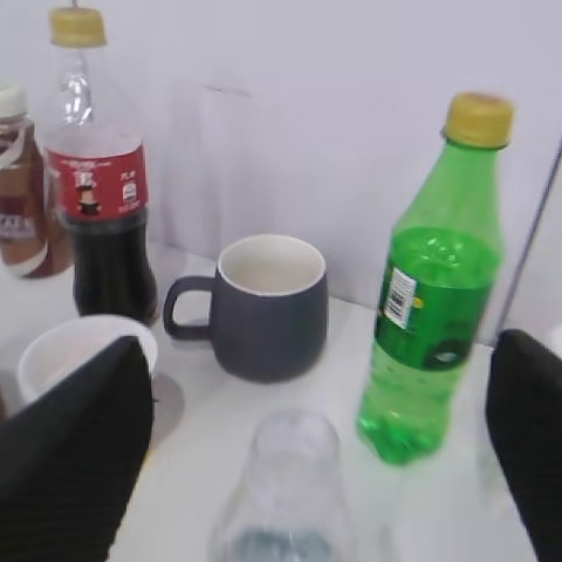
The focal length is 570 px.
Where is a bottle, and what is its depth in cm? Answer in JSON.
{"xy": [447, 240], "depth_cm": 28.6}
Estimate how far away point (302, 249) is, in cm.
43.8
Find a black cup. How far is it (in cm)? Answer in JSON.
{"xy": [265, 330], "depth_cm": 38.8}
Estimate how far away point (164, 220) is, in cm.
56.4
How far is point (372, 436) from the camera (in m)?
0.37
